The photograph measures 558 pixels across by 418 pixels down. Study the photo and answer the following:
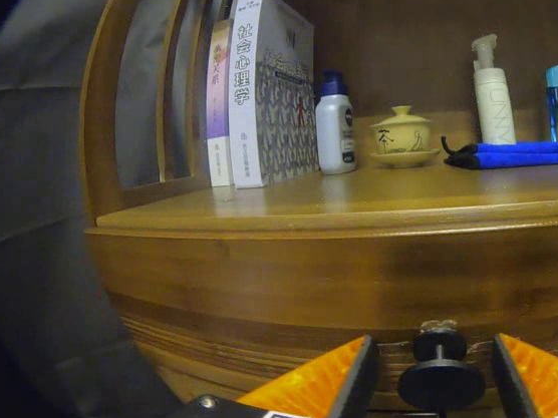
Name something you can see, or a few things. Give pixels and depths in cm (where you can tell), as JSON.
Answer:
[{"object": "counter", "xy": [483, 193]}, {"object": "drawer knob", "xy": [440, 374], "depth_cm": 10.2}]

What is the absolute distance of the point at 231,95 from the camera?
315mm

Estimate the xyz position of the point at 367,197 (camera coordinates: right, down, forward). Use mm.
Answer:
(53, -8, 191)

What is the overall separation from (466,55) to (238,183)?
0.378 m

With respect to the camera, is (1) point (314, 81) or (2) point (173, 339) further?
(1) point (314, 81)

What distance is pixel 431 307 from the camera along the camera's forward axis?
136 mm

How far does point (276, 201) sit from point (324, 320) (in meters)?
0.093

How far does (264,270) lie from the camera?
0.555 feet

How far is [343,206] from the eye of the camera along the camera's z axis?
0.172 m

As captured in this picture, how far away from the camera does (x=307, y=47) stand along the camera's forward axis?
412 millimetres

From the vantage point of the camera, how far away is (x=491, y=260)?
0.394 feet

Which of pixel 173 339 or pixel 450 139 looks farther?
pixel 450 139

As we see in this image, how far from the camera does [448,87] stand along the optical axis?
39.8 cm

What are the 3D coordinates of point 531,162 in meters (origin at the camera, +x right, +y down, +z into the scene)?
(0.233, -0.052, 0.240)

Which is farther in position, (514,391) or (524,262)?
(524,262)

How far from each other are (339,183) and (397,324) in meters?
0.162

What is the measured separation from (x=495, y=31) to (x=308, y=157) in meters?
0.356

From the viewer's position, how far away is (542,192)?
0.129m
